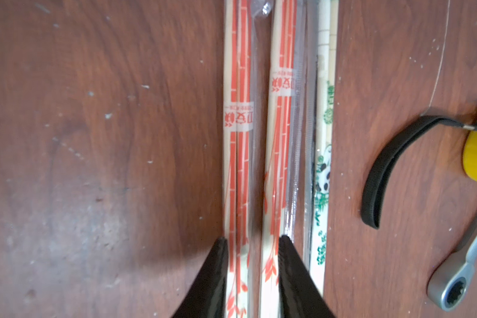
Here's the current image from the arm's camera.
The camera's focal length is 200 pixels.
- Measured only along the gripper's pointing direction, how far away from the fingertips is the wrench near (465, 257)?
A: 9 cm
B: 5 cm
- B
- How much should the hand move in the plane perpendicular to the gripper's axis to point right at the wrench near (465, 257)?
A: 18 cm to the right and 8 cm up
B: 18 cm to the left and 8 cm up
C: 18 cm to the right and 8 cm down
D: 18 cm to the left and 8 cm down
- C
